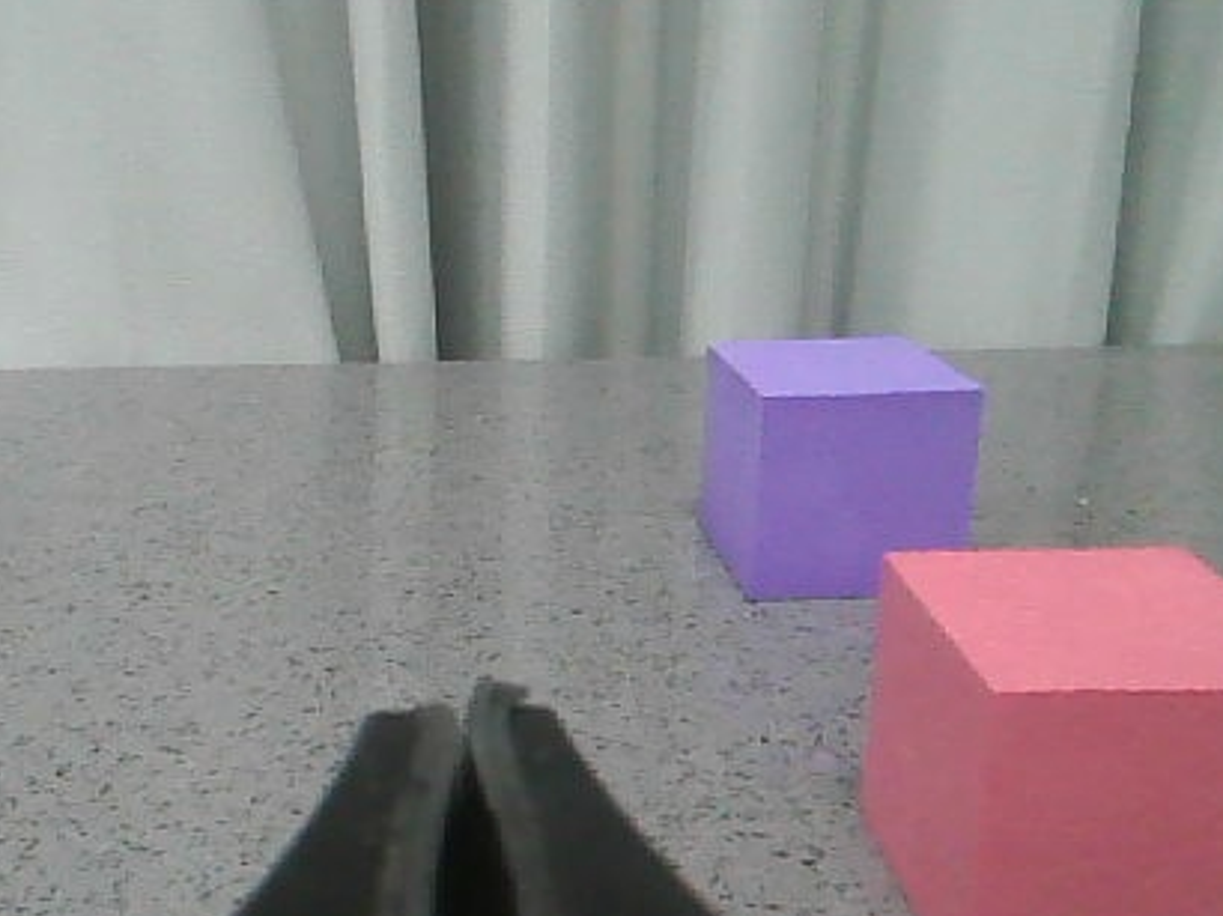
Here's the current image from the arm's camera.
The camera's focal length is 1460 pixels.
Tell me how wide the purple cube at column 842, row 443 is. Answer in cm. Format: JSON
Answer: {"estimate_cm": 7.8}
I'd like the distance from the camera to the purple cube at column 842, row 443. Answer in cm. Format: JSON
Answer: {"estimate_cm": 39.3}
